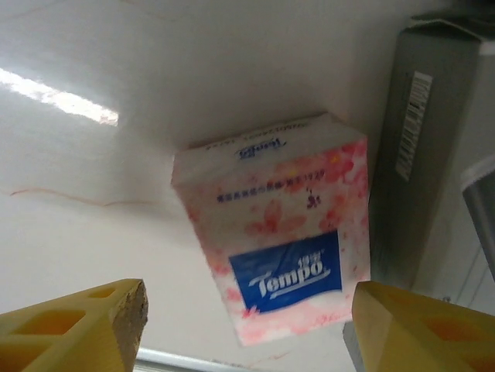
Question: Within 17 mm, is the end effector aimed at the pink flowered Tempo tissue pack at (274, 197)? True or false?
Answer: False.

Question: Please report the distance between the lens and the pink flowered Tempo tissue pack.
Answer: Approx. 80 mm.

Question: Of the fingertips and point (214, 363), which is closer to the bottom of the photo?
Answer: Point (214, 363).

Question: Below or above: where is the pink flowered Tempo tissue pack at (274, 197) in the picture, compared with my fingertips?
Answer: Above.

